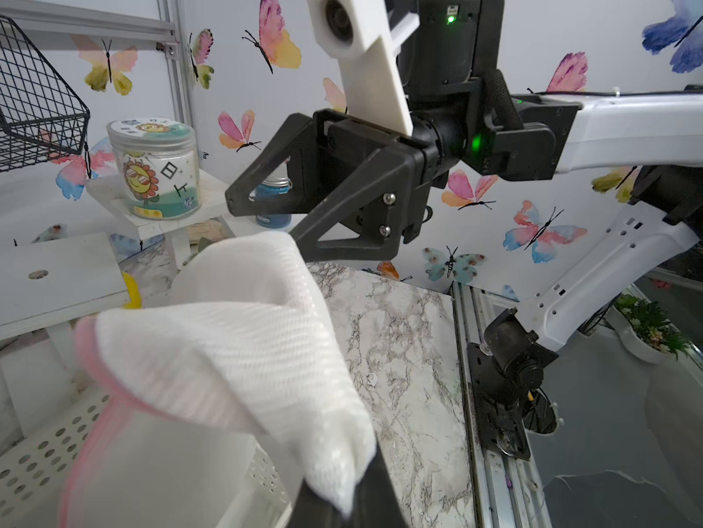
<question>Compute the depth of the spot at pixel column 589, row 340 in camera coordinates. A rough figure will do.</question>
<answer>28in</answer>
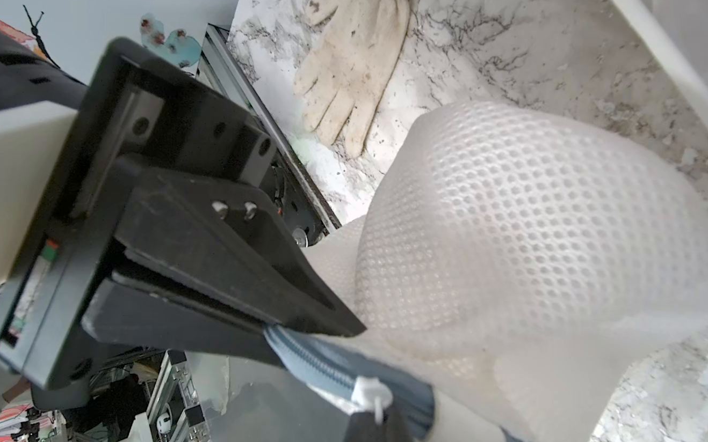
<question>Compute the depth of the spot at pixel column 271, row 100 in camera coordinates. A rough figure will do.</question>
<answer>19in</answer>
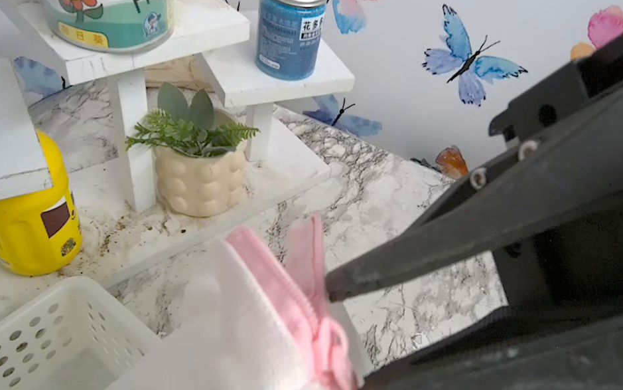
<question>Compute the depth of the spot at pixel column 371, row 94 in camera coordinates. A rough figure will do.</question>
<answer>29in</answer>
